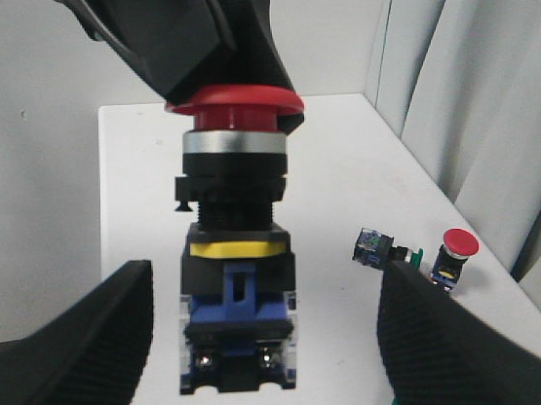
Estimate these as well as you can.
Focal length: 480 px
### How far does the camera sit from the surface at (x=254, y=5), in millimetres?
Maybe 165 millimetres.

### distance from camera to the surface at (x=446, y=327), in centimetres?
About 8.5 centimetres.

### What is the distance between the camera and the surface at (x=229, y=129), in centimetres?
Roughly 12.0 centimetres from the viewpoint.

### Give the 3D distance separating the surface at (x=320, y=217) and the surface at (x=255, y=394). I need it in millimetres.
I'd say 260 millimetres.

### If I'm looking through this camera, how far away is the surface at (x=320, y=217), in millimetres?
It's roughly 656 millimetres from the lens.

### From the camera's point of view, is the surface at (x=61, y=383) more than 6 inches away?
No.

